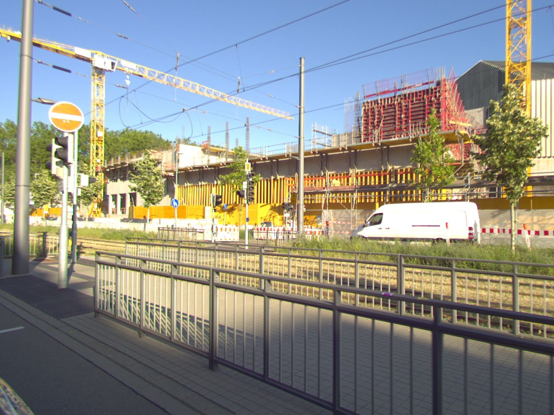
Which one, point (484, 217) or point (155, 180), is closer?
point (484, 217)

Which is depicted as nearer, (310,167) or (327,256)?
(327,256)

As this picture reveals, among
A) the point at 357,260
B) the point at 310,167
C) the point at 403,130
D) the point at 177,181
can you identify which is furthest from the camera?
the point at 177,181

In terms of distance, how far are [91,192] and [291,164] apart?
62.3ft

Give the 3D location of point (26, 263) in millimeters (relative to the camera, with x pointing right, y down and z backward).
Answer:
(-6507, 1426, -9720)

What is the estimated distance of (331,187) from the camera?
1119 inches

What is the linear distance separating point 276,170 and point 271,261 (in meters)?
26.1

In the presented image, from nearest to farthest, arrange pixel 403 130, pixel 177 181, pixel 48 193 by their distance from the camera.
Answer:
1. pixel 403 130
2. pixel 48 193
3. pixel 177 181

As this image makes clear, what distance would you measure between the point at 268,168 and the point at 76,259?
2832cm

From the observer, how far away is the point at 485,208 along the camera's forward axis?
56.0ft

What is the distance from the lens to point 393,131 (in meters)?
27.8

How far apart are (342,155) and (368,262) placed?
2165 cm

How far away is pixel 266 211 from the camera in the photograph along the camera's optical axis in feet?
113

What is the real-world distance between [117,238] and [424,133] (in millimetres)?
23175

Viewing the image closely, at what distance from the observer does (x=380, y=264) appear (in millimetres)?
12043

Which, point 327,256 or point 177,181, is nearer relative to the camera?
point 327,256

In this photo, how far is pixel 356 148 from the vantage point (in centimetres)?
3183

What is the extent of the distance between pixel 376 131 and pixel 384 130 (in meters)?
1.78

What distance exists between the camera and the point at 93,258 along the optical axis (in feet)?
40.5

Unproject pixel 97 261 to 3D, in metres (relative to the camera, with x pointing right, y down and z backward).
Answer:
(-5.59, 1.63, -11.61)

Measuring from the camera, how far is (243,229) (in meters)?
32.1

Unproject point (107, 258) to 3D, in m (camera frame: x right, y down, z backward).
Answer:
(-5.71, 1.69, -12.56)

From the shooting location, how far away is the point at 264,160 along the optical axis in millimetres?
39409
